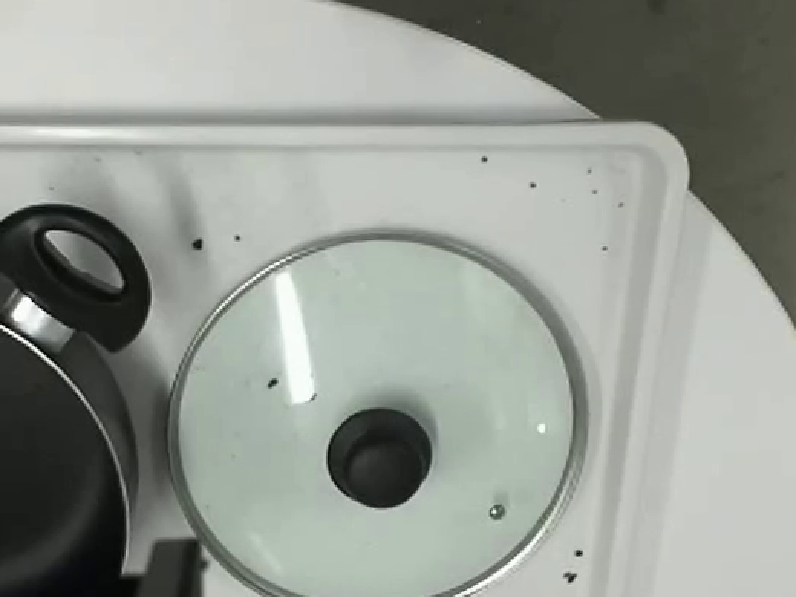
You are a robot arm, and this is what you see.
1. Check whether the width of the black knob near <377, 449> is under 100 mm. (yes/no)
yes
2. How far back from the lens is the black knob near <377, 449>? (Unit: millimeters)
636 mm
